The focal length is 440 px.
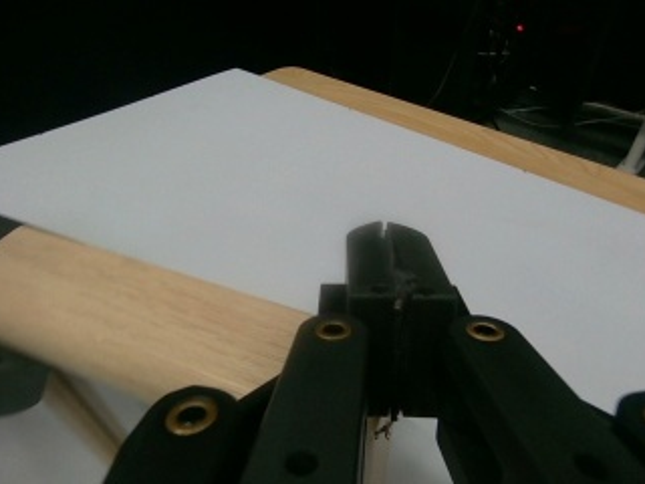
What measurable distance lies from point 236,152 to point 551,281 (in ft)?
0.949

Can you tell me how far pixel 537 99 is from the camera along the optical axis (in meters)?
1.885

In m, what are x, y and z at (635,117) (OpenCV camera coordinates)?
(1.348, -0.533, 1.817)

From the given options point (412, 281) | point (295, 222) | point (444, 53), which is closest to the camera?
point (412, 281)

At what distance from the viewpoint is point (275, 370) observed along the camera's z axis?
102 mm

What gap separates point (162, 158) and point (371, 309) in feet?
1.241

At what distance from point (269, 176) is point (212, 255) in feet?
0.343

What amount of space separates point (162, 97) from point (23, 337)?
0.463 metres

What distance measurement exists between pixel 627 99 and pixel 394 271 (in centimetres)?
221.9

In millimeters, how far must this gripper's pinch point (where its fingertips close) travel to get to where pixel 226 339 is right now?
43

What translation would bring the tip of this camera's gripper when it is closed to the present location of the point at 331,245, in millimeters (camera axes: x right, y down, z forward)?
(-7, -4, 198)

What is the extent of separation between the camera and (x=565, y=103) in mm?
1752

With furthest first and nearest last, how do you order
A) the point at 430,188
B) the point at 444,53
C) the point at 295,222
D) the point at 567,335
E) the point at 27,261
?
the point at 444,53 → the point at 430,188 → the point at 295,222 → the point at 567,335 → the point at 27,261

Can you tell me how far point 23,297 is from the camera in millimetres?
120

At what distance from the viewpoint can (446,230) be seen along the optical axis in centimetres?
31.8

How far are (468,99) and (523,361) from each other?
1.758m

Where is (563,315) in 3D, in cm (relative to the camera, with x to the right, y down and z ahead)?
(14.4, 4.4, 25.5)

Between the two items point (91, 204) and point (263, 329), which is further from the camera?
point (91, 204)

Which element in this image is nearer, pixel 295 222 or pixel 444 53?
pixel 295 222

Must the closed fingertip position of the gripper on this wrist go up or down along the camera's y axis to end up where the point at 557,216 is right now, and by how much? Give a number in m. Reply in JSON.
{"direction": "up", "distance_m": 0.026}

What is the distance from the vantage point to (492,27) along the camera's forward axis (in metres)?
1.659

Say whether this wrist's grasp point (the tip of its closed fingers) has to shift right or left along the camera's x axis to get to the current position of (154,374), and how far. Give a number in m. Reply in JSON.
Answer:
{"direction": "left", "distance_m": 0.055}

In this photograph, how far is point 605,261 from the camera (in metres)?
0.290

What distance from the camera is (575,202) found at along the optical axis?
1.120 feet

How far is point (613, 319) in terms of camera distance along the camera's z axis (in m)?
0.251

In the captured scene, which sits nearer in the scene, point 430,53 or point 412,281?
point 412,281

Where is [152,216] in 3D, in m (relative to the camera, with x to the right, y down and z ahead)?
(-0.131, -0.019, 0.342)
